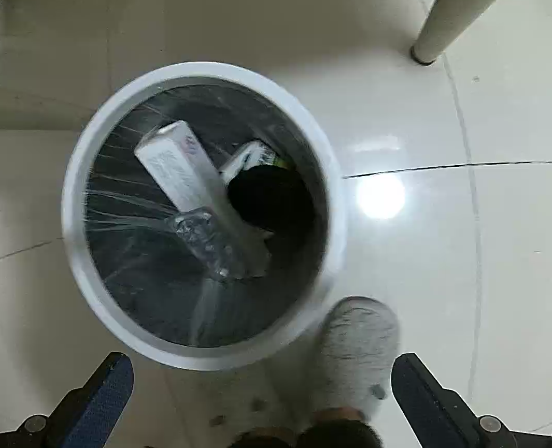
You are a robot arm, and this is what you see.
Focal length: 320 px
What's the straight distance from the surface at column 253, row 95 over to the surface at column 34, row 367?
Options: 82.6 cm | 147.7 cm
82.6 cm
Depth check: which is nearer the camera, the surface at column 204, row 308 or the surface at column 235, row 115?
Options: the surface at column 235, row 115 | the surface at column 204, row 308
the surface at column 235, row 115
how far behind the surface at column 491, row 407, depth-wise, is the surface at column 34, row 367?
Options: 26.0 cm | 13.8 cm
13.8 cm
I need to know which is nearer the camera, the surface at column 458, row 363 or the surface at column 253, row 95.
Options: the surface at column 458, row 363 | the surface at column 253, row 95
the surface at column 253, row 95
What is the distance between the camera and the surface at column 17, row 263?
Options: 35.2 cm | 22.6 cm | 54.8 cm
54.8 cm
